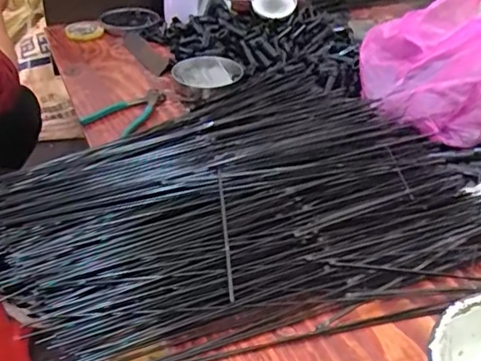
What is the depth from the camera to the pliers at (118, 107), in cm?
87.7
